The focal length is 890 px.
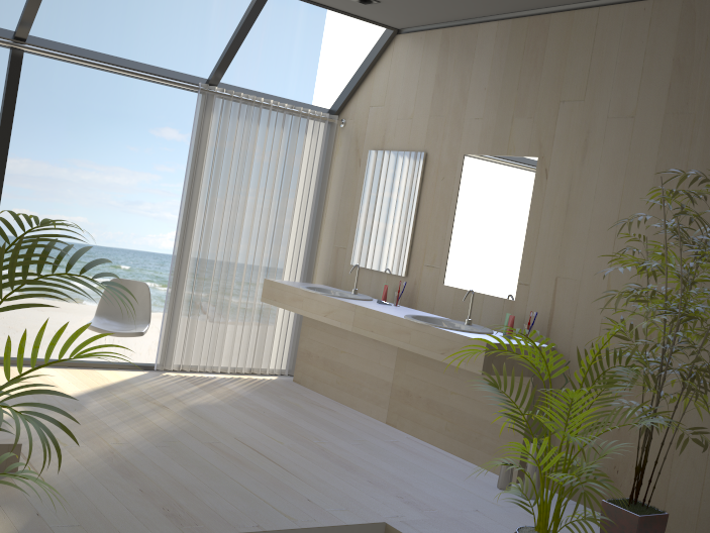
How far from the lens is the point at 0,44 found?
559cm

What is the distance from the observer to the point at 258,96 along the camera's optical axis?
22.0 ft

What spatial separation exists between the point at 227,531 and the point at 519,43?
3.48m

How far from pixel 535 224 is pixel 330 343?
6.56 feet

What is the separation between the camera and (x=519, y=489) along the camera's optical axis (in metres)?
3.66

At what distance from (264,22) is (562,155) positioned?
41.2 ft

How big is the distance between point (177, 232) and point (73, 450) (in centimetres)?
234

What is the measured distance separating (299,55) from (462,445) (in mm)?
12744

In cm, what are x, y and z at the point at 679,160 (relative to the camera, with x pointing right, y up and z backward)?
(164, 54, -453)

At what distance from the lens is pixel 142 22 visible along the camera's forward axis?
1601 centimetres

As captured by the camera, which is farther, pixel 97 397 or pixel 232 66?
pixel 232 66

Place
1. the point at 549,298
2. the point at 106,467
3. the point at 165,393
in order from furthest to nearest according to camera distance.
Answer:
the point at 165,393
the point at 549,298
the point at 106,467

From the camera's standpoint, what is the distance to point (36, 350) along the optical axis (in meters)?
2.23

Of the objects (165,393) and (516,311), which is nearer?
(516,311)

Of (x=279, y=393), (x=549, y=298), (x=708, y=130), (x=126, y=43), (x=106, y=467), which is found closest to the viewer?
(x=106, y=467)

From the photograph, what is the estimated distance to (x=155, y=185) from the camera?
1638 centimetres

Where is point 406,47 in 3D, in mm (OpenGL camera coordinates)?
(375, 1592, -6460)

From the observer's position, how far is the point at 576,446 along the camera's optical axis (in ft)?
16.0

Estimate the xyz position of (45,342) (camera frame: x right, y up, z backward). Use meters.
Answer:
(-5.53, -1.36, -15.97)

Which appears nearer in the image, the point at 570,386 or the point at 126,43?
the point at 570,386

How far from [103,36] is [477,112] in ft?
38.5

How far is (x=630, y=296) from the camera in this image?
3784 millimetres

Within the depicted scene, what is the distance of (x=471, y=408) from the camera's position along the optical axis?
5.37m
